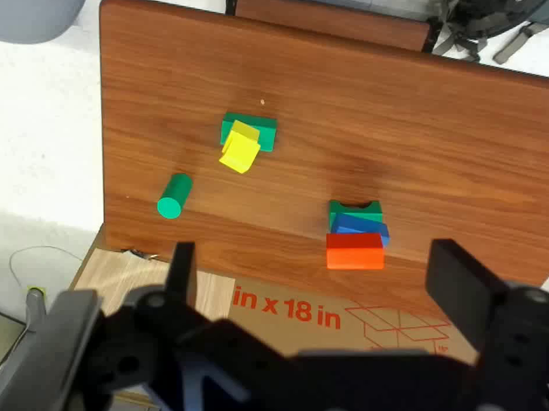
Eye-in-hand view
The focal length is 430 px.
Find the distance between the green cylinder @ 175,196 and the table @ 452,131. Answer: 31.8 cm
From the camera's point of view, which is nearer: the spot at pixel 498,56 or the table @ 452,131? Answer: The table @ 452,131
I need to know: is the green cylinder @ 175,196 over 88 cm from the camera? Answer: No
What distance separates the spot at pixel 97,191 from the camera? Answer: 145.5 cm
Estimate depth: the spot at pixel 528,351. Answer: 9.1 cm
